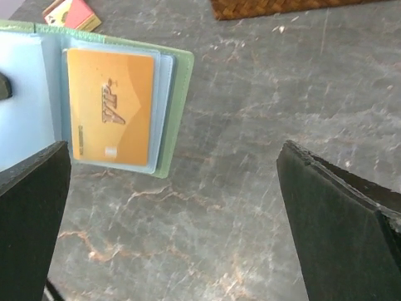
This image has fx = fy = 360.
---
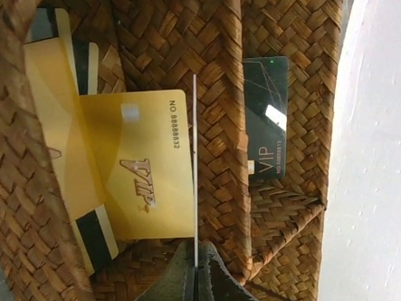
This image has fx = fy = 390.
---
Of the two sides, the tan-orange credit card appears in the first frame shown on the left.
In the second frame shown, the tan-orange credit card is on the left.
